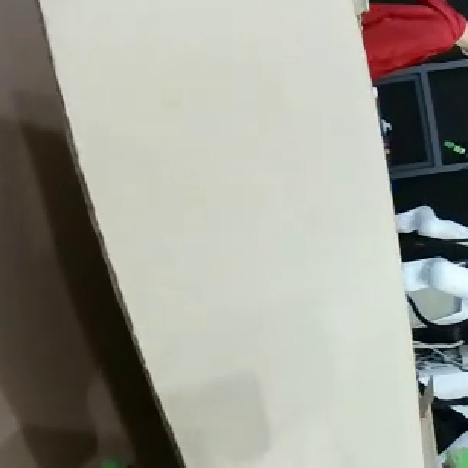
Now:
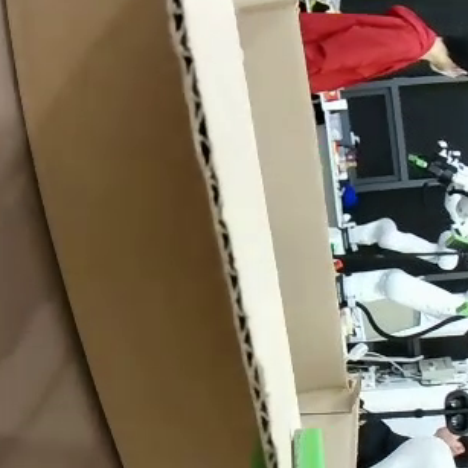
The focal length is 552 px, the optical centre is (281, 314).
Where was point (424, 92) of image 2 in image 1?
[451, 74]
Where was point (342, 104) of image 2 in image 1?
[371, 92]
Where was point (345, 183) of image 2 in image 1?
hidden
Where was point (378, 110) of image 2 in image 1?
[408, 96]
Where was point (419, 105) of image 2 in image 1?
[445, 88]
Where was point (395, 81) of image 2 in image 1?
[424, 67]
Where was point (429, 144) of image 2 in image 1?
[462, 128]
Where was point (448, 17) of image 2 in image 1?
out of view
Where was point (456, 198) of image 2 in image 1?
out of view
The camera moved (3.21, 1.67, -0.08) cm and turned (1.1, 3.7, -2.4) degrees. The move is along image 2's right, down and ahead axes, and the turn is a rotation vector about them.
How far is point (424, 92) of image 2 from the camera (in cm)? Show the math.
Match in image 1: (451, 74)
Lens distortion: too large to triangulate
Depth by eye ~ 424.5 cm
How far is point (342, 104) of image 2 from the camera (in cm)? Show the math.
Match in image 1: (371, 92)
Lens distortion: too large to triangulate
Depth by eye ~ 434.3 cm
